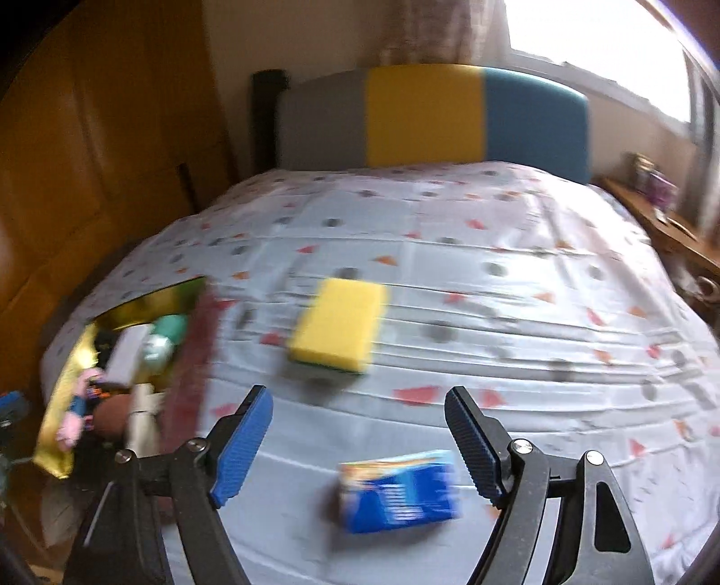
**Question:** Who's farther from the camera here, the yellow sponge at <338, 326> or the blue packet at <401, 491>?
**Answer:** The yellow sponge

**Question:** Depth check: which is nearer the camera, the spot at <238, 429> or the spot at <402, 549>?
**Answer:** The spot at <238, 429>

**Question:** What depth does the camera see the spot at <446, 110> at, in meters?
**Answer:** Approximately 0.642 m

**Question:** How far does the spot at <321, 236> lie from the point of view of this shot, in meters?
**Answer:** Approximately 0.450 m

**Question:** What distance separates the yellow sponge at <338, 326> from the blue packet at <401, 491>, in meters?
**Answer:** Approximately 0.154 m

